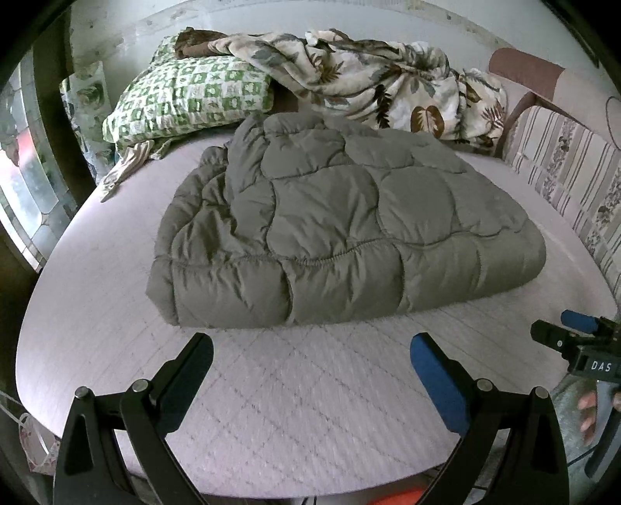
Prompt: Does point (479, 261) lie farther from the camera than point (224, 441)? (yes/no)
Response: Yes

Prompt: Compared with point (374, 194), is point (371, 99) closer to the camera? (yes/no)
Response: No

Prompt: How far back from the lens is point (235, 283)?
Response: 0.176 m from the camera.

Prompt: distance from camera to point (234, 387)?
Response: Somewhere near 0.186 m.

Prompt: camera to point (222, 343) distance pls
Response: Roughly 0.212 m.

